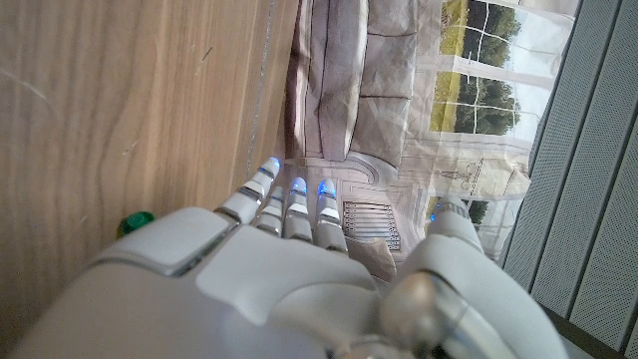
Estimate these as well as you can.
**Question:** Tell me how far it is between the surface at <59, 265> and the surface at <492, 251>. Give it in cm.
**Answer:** approx. 98.1cm

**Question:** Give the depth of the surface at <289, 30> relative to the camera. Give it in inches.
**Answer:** approx. 21.9in

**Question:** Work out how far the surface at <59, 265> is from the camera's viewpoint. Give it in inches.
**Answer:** approx. 4.3in

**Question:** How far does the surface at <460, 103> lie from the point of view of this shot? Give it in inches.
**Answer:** approx. 24.6in

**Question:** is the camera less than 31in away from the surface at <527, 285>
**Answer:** no

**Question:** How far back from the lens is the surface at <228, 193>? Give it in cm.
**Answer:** approx. 33.7cm

